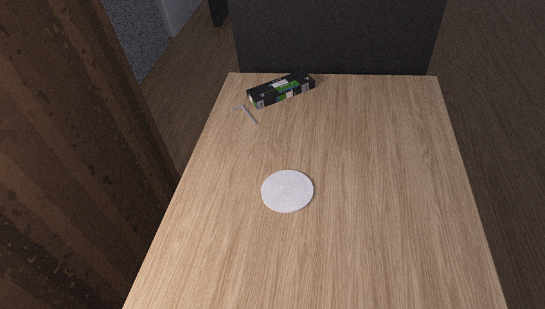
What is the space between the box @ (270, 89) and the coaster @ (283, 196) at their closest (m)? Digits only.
0.202
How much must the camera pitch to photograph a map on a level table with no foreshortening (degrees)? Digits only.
44
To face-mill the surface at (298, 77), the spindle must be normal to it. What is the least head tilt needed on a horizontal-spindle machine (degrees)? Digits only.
90
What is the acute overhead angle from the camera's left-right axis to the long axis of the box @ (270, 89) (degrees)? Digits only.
27
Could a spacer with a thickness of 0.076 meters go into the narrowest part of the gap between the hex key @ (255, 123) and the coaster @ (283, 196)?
Yes
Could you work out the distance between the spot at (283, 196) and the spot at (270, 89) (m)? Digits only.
0.305
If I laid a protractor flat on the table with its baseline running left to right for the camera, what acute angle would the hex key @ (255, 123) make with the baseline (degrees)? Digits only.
62
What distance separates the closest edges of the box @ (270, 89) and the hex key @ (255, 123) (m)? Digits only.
0.023
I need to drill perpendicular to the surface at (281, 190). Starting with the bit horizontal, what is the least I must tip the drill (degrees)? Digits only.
90
